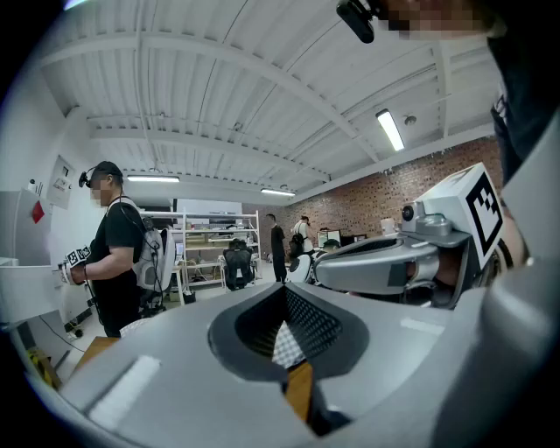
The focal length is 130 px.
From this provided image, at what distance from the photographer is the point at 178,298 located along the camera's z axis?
68.17 inches
